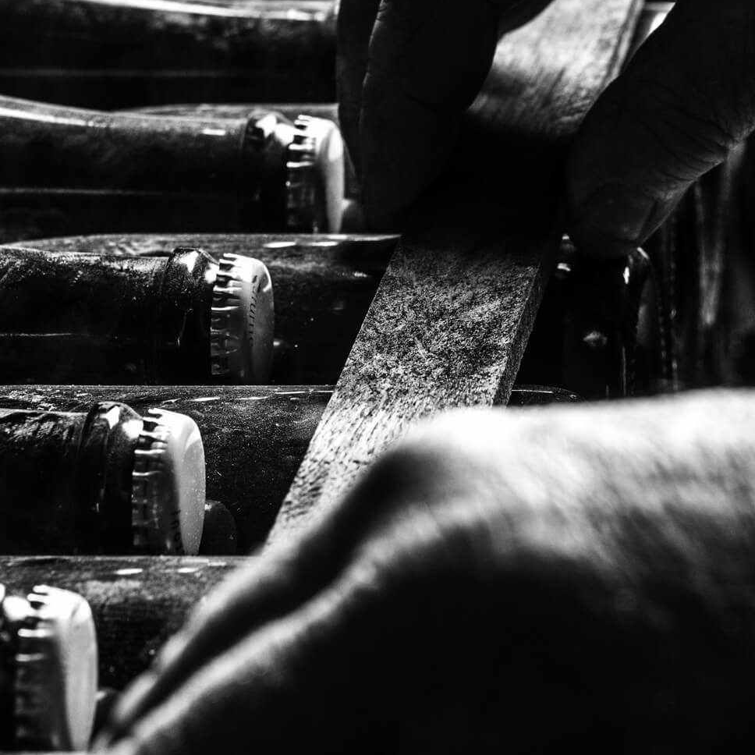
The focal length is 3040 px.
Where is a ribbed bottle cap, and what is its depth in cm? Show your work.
Pixel: (55, 671)
Edge pixels: (54, 749), (55, 586)
Apparent size = √((55 - 54)² + (749 - 586)²) = 163 px
Real size ≈ 2.9 cm
Depth = focal length × real size / apparent size = 3040 × 2.9 / 163 = 54.1 cm
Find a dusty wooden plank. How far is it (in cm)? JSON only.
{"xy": [476, 240], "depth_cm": 65.5}
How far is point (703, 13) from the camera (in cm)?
67.2
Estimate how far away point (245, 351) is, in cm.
63.9
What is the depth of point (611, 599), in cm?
44.8
